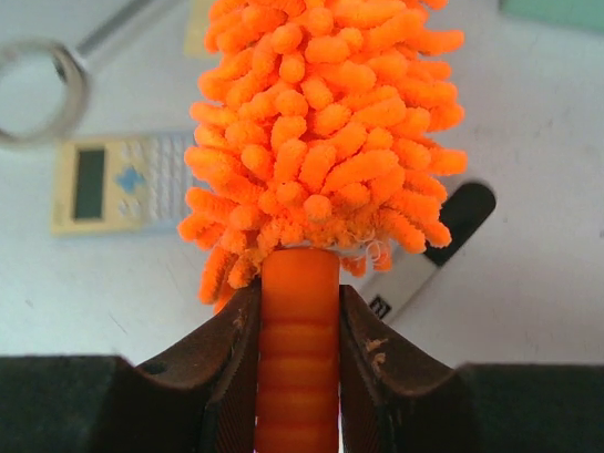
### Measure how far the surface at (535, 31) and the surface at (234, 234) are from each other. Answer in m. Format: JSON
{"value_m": 0.388}

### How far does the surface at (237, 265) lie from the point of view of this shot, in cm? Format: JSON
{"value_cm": 13.5}

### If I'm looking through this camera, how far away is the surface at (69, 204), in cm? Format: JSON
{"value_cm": 32.6}

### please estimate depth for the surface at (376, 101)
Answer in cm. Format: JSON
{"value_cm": 12.9}

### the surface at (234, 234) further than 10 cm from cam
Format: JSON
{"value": true}

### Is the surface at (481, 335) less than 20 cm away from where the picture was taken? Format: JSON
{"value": false}

